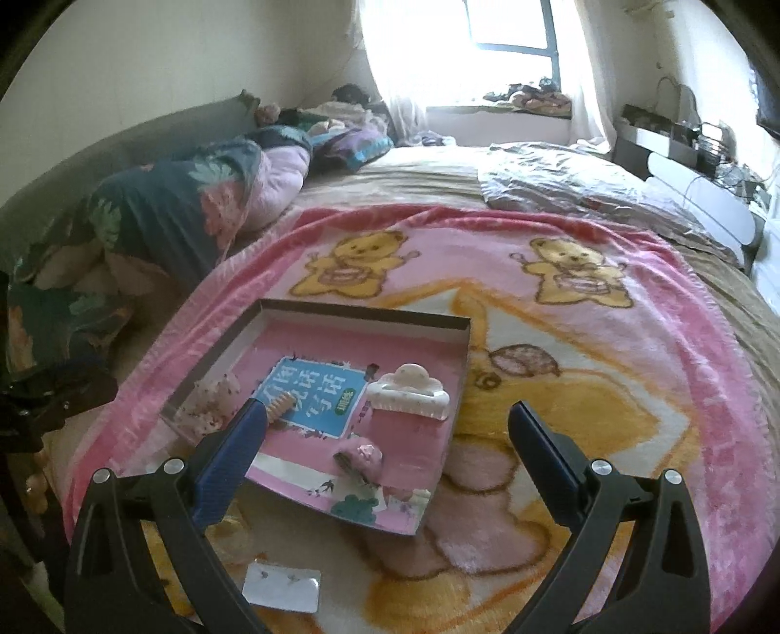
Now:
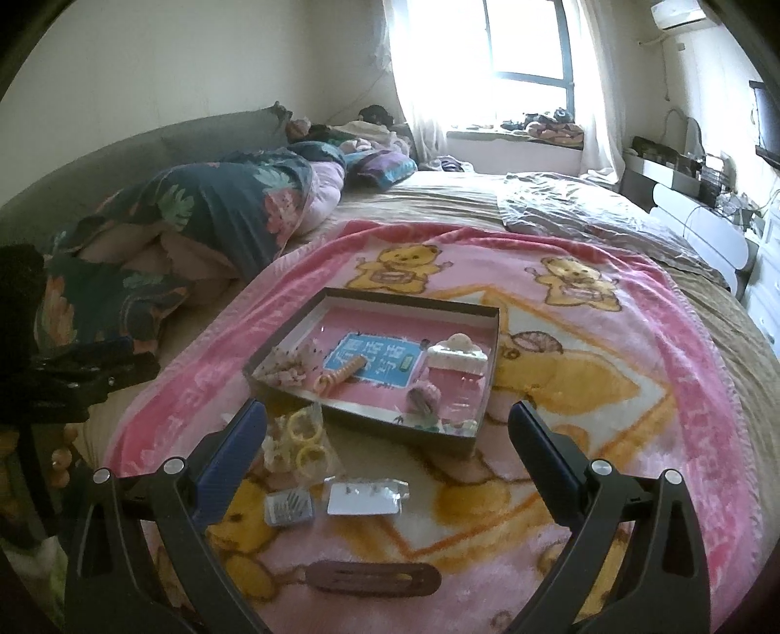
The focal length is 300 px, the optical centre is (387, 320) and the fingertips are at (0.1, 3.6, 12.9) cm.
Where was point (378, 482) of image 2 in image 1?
[297, 570]
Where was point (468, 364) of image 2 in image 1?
[422, 406]
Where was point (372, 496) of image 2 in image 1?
[289, 586]
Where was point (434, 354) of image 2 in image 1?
[375, 395]
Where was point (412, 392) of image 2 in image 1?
[338, 456]
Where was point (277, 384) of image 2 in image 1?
[190, 434]
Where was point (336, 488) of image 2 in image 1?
[252, 570]
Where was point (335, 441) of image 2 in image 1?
[249, 513]
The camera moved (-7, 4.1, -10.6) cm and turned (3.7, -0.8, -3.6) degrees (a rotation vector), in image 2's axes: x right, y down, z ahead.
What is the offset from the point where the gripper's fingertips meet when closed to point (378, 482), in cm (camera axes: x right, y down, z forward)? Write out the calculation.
Match in image 1: (297, 570)
Lens distortion: too large to triangulate
Depth ≈ 25.7 cm
Right of the camera ≈ -0.8 cm
Down from the camera ≈ 15.5 cm
Offset = (right, down, depth) - fingertips = (-0.8, 15.5, 25.7) - (0.1, 3.6, 12.9) = (-0.9, 11.9, 12.8) cm
Between the fingers? no
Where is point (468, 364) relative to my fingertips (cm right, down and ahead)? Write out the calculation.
Match in image 1: (422, 406)
Lens distortion: small
Without the rotation = (422, 406) rotated by (-3.7, 0.8, 3.6) degrees = (421, 430)
Parallax in y = 430 - 364 = 66 px
Pixels from centre = 430 - 320 = 110 px
Depth = (focal length * move down - pixels from centre * move ahead) / parallax = (300 * 4.1 - 110 * (-10.6)) / 66 = (1230 - (-1166)) / 66 = 2396 / 66 = 36.3 cm
Right of the camera ≈ 10.2 cm
Down from the camera ≈ 5.5 cm
Offset = (right, down, depth) - fingertips = (10.2, 5.5, 36.3) - (0.1, 3.6, 12.9) = (10.1, 1.9, 23.4) cm
Between the fingers? no
